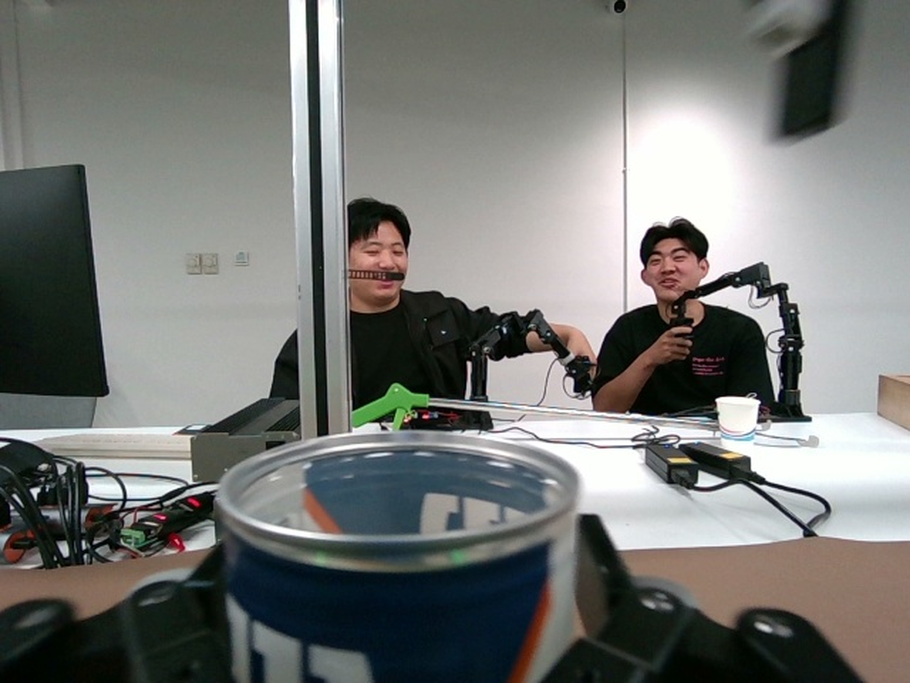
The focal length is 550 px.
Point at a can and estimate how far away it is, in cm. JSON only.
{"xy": [393, 555], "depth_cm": 9.3}
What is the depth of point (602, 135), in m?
3.351
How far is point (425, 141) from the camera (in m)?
3.312
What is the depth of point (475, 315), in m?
1.658
